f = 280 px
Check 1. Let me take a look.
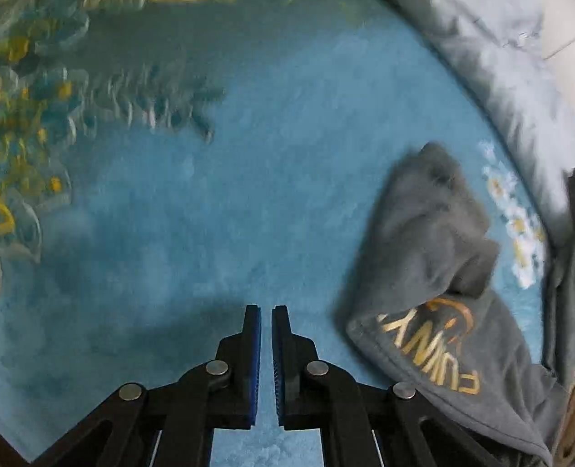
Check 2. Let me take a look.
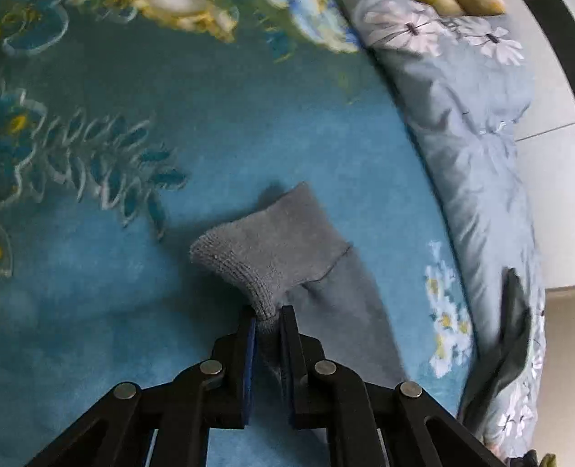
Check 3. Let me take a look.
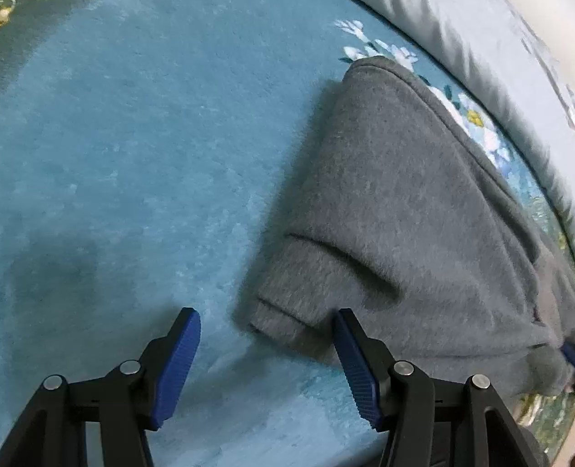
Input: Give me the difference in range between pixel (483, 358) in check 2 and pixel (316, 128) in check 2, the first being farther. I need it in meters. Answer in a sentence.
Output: The depth of pixel (483, 358) in check 2 exceeds that of pixel (316, 128) in check 2 by 0.154 meters.
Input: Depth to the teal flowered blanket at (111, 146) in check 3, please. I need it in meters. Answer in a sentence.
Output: Along the camera's viewing axis, the teal flowered blanket at (111, 146) in check 3 is 0.109 meters out.
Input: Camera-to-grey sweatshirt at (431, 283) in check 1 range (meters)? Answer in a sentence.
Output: Measured from the camera, the grey sweatshirt at (431, 283) in check 1 is 0.143 meters away.
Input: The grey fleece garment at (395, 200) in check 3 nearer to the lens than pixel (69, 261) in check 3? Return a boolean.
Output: False
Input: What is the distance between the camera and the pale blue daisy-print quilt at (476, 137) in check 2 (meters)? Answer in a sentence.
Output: The camera sees the pale blue daisy-print quilt at (476, 137) in check 2 at a depth of 0.304 meters.
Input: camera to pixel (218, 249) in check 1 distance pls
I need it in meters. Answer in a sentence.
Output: Pixel (218, 249) in check 1 has a depth from the camera of 0.134 meters.
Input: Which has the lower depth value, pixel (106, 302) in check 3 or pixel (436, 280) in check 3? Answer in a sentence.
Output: In the depth comparison of pixel (106, 302) in check 3 and pixel (436, 280) in check 3, the closer one is pixel (106, 302) in check 3.
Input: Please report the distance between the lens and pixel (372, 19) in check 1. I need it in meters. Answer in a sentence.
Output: Seen from the camera, pixel (372, 19) in check 1 lies at a depth of 0.236 meters.
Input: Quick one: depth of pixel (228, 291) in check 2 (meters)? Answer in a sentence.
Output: As far as I can tell, pixel (228, 291) in check 2 is 0.145 meters from the camera.
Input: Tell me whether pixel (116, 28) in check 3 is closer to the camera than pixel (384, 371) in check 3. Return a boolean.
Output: False
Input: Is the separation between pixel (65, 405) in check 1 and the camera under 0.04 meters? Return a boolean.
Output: False
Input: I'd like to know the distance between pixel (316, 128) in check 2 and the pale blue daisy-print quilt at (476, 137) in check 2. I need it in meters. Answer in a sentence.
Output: The real-world distance between pixel (316, 128) in check 2 and the pale blue daisy-print quilt at (476, 137) in check 2 is approximately 0.263 meters.
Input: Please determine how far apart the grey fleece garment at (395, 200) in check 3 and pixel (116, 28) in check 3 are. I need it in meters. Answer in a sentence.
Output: In the real scene, the grey fleece garment at (395, 200) in check 3 and pixel (116, 28) in check 3 are separated by 0.198 meters, point to point.
